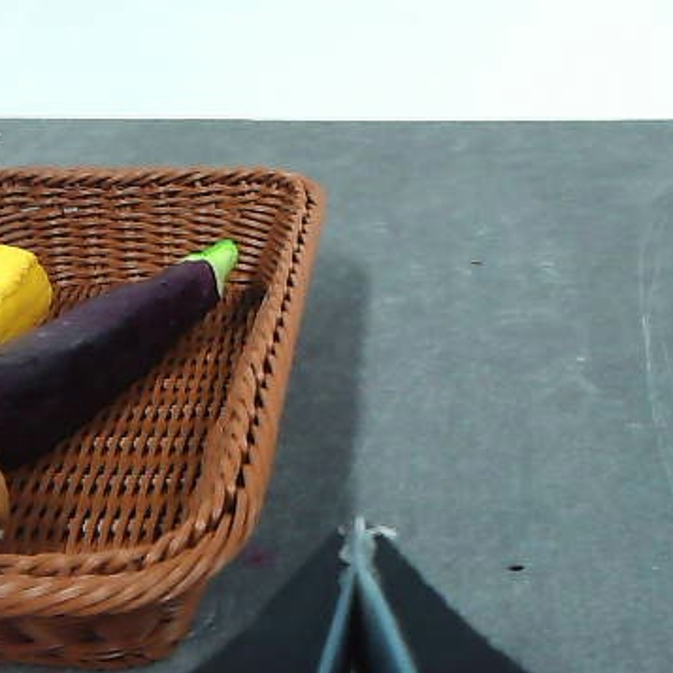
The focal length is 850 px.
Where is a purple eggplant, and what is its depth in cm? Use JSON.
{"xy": [14, 398], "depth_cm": 29.4}
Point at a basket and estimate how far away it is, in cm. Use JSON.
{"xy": [144, 502], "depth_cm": 30.6}
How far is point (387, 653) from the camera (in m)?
0.096
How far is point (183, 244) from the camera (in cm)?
43.9
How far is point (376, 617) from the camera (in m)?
0.102
